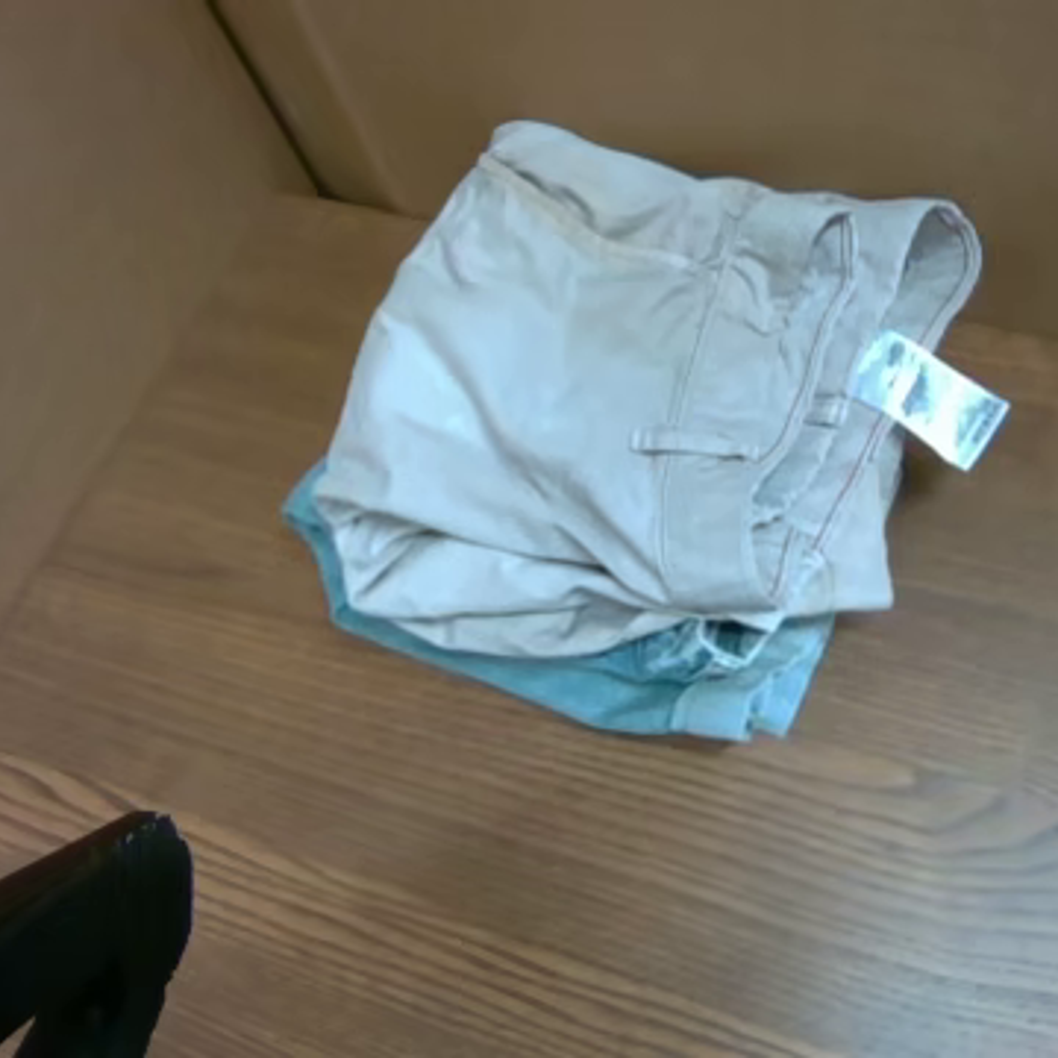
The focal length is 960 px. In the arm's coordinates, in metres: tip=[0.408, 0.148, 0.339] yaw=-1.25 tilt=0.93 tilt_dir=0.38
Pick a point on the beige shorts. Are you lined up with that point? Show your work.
Beige shorts: pixel (648, 442)
Spot straight below the gripper: (708, 982)
Offset right in the image ≈ -0.021 m
Offset up in the image ≈ 0.212 m
Image right, in the arm's axes = (cos(yaw), sin(yaw)) = (cos(-1.25), sin(-1.25)) = (0.315, -0.949)
Image up, in the arm's axes = (-sin(yaw), cos(yaw)) = (0.949, 0.315)
Move = offset right · image right + offset up · image up = -0.021 · (0.315, -0.949) + 0.212 · (0.949, 0.315) = (0.195, 0.087) m
Target = tip + move = (0.408, 0.148) + (0.195, 0.087) = (0.603, 0.235) m
Length of the move = √(0.195² + 0.087²) = 0.214 m
Lined up (within 0.02 m)? 0.214 ≥ 0.02, so no
